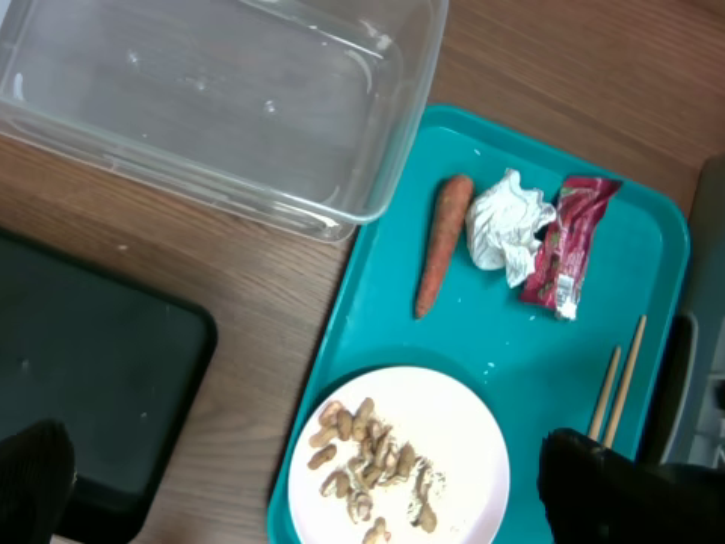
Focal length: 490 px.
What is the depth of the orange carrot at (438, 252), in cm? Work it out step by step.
Real span ≈ 12.4 cm
Endpoints: (419, 317), (461, 175)
Span in pixels = √((461 − 419)² + (317 − 175)²) = 148 px
Distance = focal length × real span / span in pixels = 490 × 12.4 / 148 = 41.1 cm
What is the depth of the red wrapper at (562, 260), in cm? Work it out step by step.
Real span ≈ 12.4 cm
Endpoints: (547, 307), (591, 177)
Span in pixels = √((591 − 547)² + (307 − 177)²) = 137 px
Distance = focal length × real span / span in pixels = 490 × 12.4 / 137 = 44.4 cm
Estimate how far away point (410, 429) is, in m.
0.41
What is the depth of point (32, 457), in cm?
8.2
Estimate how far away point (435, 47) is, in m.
0.33
